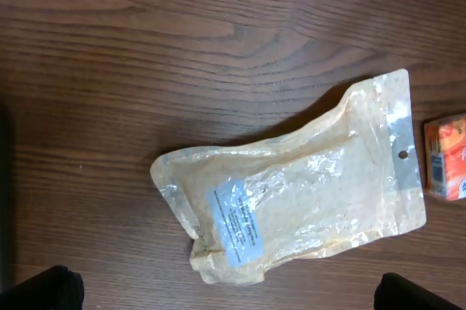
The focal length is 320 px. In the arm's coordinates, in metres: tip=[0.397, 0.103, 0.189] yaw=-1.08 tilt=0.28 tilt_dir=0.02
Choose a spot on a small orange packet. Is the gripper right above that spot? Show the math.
Small orange packet: at (459, 135)
Going straight down, the gripper lands at: (198, 174)
Offset right in the image ≈ 0.235 m
Offset up in the image ≈ 0.030 m
Image right, in the arm's axes = (cos(yaw), sin(yaw)) = (cos(-1.08), sin(-1.08)) = (0.471, -0.882)
Image up, in the arm's axes = (-sin(yaw), cos(yaw)) = (0.882, 0.471)
Move = offset right · image right + offset up · image up = 0.235 · (0.471, -0.882) + 0.030 · (0.882, 0.471) = (0.137, -0.193) m
New position = tip + move = (0.397, 0.103) + (0.137, -0.193) = (0.534, -0.090) m
Length of the move = √(0.137² + (-0.193)²) = 0.237 m
Lined up (within 0.02 m)? 0.237 ≥ 0.02, so no
